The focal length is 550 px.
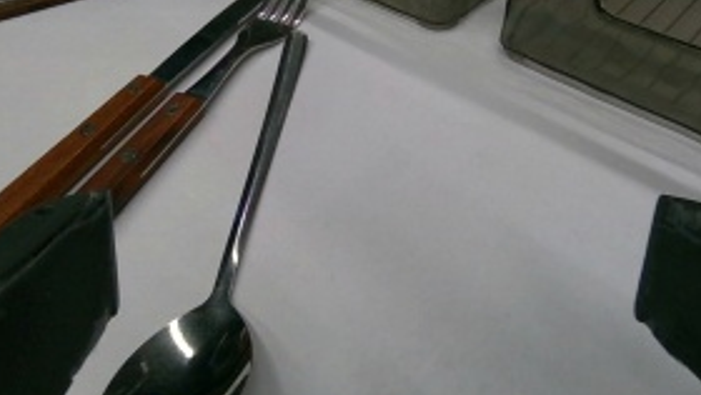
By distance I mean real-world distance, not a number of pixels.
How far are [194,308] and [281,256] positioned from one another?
0.031m

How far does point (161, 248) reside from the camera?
0.576ft

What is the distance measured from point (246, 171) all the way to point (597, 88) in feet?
0.443

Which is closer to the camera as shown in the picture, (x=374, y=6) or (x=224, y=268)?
(x=224, y=268)

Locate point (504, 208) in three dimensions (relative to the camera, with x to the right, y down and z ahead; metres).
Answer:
(0.049, 0.003, 0.178)

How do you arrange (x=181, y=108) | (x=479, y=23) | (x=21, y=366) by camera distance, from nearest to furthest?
1. (x=21, y=366)
2. (x=181, y=108)
3. (x=479, y=23)

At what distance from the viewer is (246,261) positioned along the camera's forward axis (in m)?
0.171

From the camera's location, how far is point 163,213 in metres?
0.185

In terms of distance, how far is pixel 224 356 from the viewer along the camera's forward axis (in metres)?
0.139

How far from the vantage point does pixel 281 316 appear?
0.158m

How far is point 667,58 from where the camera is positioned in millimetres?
186

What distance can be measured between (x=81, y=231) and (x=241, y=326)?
0.081 metres

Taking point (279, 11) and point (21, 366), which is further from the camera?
point (279, 11)

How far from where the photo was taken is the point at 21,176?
0.607 feet

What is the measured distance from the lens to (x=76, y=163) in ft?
0.621

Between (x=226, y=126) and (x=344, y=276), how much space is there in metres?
0.083

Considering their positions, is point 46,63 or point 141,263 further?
point 46,63

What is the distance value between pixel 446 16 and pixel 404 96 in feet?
0.164

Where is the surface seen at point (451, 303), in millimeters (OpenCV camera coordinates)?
(28, 30, 158)

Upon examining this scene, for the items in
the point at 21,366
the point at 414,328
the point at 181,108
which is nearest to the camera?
the point at 21,366

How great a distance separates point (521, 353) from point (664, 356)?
0.115 ft

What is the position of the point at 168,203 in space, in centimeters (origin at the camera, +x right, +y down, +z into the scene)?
(-6.3, 0.2, 18.7)

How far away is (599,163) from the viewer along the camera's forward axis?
18.7 centimetres
